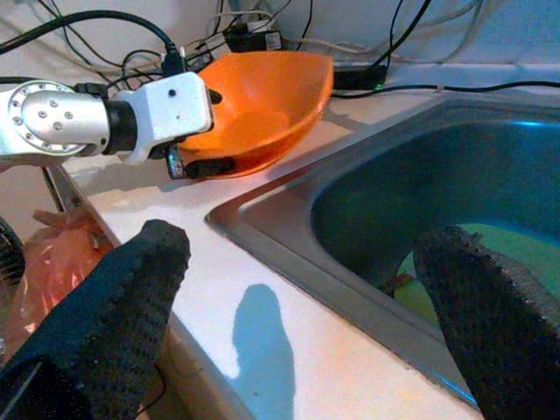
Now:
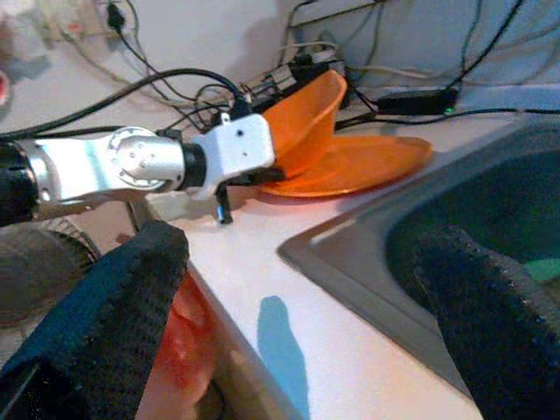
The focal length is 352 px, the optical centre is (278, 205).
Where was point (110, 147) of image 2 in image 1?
[13, 103]
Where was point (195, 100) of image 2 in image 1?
[122, 66]
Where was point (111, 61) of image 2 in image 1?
[16, 14]
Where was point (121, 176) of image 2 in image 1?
[28, 139]
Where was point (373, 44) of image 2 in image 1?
[308, 16]
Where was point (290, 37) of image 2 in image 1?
[226, 3]
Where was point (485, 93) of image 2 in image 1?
[410, 70]
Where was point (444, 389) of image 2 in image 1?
[358, 336]
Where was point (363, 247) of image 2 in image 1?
[291, 212]
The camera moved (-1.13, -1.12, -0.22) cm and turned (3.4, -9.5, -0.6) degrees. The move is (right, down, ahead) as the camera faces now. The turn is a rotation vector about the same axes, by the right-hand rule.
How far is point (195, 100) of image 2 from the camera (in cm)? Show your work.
Same point in image 1: (122, 66)
Lens distortion: small
Without the rotation = (122, 66) rotated by (-3.4, 9.5, 0.6) degrees = (191, 95)
Disparity in y = 95 - 100 = -5 px, too small to triangulate
Depth: about 87.0 cm
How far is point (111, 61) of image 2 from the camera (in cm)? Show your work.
Same point in image 1: (16, 14)
Lens distortion: small
Without the rotation = (16, 14) rotated by (-3.4, 9.5, 0.6) degrees = (105, 55)
Disparity in x = 105 - 111 = -6 px, too small to triangulate
Depth: about 76.4 cm
